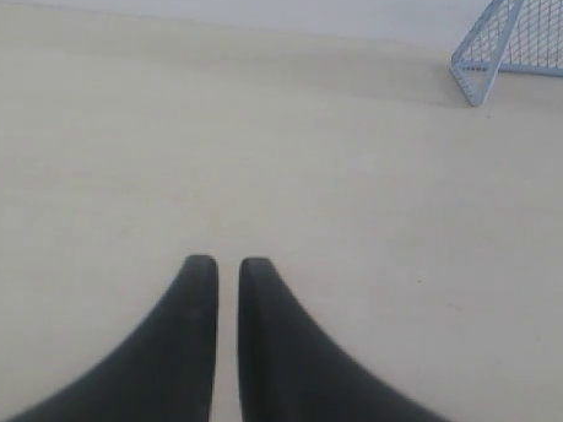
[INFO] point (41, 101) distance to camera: 50 cm
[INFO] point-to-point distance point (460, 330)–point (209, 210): 17 cm
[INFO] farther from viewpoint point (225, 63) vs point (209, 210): point (225, 63)
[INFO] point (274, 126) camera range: 51 cm
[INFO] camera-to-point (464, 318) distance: 36 cm
